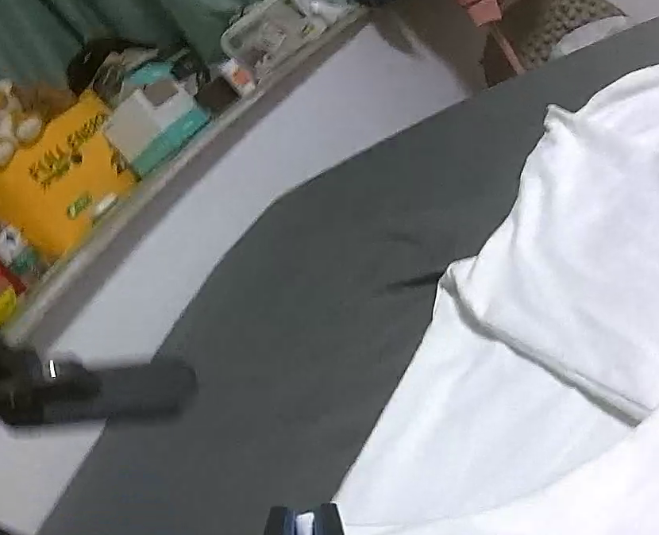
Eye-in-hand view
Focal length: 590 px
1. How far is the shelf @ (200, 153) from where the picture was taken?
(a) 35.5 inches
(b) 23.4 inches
(a)
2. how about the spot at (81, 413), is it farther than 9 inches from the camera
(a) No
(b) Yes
(a)
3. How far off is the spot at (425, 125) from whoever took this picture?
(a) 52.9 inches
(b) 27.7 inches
(b)
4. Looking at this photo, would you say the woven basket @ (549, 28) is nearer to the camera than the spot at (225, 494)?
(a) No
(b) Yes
(a)
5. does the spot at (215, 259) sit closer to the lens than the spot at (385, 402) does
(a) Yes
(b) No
(b)
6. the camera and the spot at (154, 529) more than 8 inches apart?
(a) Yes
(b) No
(a)
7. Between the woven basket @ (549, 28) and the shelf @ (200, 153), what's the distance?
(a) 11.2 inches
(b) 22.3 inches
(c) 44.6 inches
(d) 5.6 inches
(c)
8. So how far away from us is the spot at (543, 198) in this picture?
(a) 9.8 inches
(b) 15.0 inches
(b)
